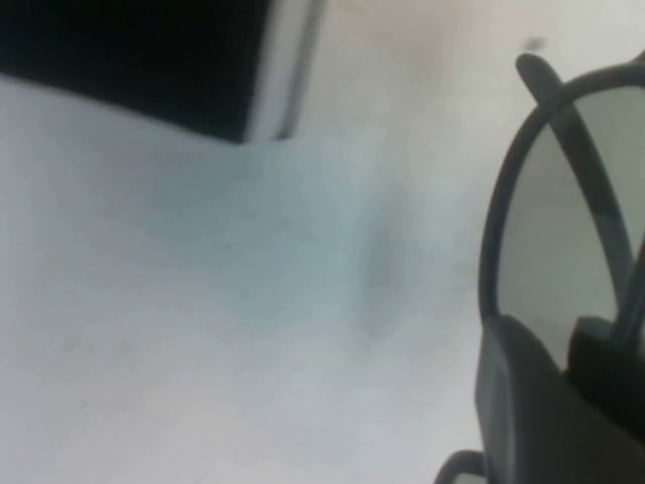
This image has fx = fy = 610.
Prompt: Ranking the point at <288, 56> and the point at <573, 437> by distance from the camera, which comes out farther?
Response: The point at <288, 56>

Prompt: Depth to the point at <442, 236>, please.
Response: 18.1 cm

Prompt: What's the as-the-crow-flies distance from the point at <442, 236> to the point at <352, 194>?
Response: 3.0 cm

